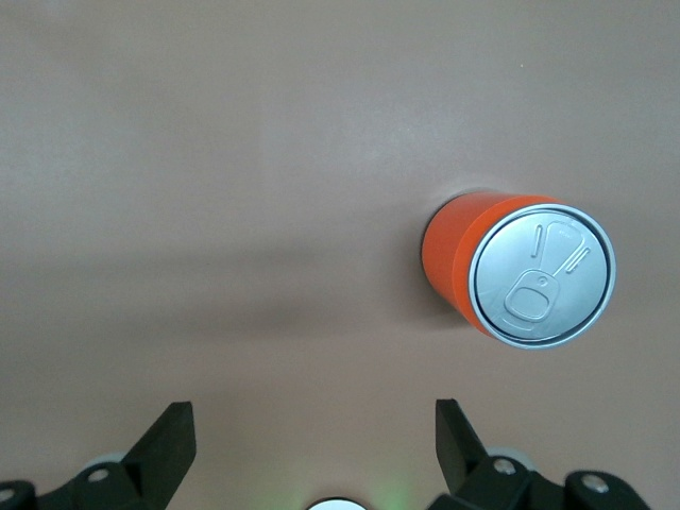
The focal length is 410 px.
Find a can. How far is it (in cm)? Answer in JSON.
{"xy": [523, 262], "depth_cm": 44.8}
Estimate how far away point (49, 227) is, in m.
0.64
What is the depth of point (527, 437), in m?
0.71
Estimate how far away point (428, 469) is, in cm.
72.4
